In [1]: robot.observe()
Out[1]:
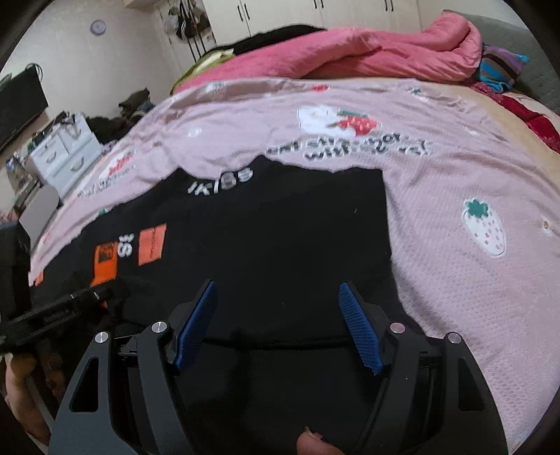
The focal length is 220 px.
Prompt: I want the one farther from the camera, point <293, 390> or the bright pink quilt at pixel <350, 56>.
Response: the bright pink quilt at pixel <350, 56>

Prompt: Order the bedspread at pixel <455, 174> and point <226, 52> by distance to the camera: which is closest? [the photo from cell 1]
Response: the bedspread at pixel <455, 174>

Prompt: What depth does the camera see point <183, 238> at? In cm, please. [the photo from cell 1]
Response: 21.1 centimetres

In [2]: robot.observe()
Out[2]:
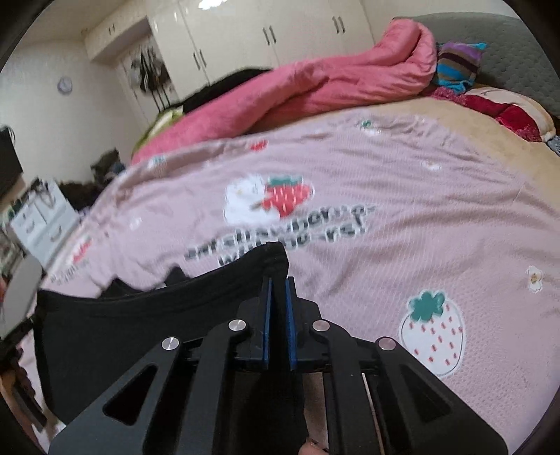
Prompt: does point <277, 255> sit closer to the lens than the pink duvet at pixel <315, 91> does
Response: yep

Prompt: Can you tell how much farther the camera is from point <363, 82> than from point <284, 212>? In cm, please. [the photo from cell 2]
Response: 36.9 centimetres

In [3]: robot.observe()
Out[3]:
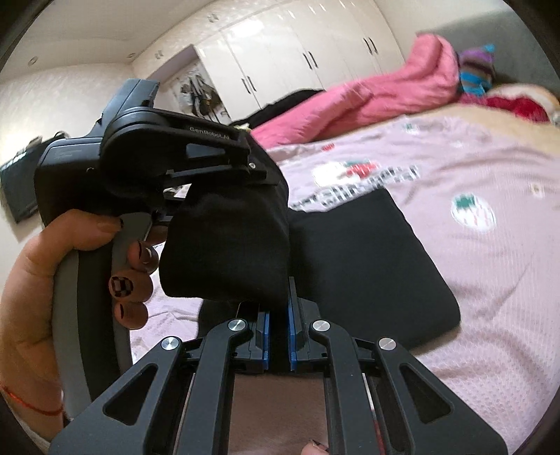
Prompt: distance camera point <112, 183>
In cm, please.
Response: 7.4 centimetres

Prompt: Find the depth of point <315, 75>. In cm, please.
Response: 203.9 centimetres

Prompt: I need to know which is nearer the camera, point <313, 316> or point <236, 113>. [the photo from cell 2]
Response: point <313, 316>

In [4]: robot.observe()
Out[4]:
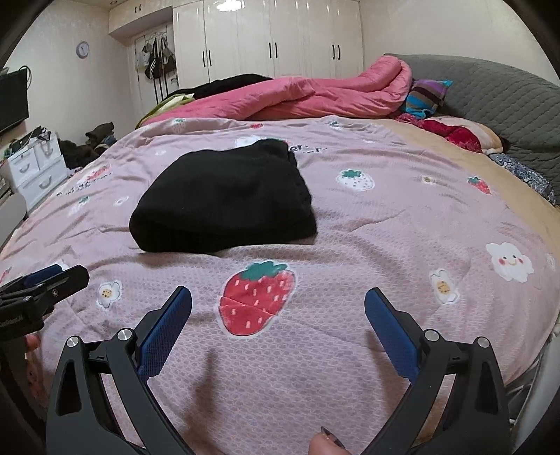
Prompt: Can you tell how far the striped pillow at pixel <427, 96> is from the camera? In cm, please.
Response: 86.0 centimetres

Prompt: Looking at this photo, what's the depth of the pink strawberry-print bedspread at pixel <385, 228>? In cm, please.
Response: 21.0 centimetres

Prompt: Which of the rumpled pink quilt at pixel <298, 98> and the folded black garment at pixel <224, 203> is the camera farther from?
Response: the rumpled pink quilt

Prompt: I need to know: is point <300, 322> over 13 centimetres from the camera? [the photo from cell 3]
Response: nope

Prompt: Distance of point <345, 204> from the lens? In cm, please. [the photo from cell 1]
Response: 18.7 centimetres

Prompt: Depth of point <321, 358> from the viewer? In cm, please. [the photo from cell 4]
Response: 11.1 centimetres

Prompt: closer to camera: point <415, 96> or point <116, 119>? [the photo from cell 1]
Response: point <415, 96>

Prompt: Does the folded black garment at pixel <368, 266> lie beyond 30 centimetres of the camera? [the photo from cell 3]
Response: nope

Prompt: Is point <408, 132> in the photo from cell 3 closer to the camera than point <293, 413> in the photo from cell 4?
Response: nope

